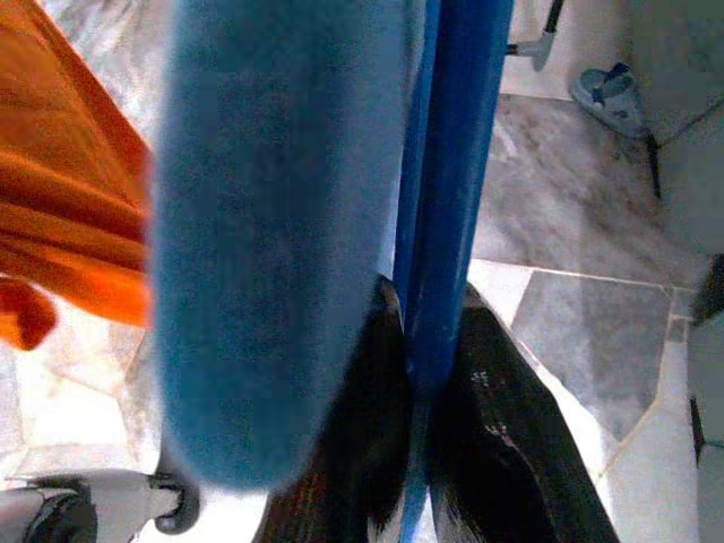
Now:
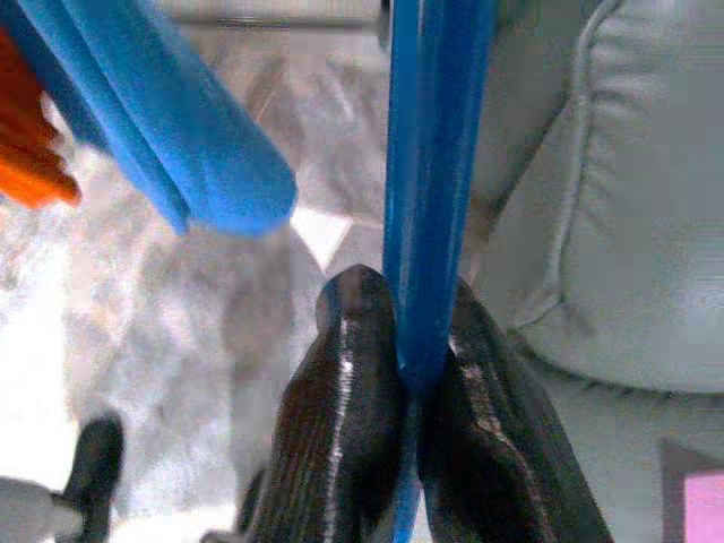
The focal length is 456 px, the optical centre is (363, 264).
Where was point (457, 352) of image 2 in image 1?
on the gripper
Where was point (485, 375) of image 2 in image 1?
on the gripper
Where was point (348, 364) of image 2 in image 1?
moved
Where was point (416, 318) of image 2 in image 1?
on the gripper
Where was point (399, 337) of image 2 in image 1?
on the gripper
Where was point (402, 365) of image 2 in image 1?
on the gripper
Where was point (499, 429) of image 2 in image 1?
on the gripper
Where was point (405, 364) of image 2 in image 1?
on the gripper
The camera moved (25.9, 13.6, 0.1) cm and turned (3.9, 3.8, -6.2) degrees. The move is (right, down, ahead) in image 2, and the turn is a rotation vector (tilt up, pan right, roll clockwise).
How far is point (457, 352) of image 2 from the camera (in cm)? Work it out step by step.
Same point in image 1: it moves with the camera, so can't triangulate
Depth by eye ≈ 6.6 cm
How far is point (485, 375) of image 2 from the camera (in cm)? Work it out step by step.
Same point in image 1: it moves with the camera, so can't triangulate
Depth by eye ≈ 6.3 cm
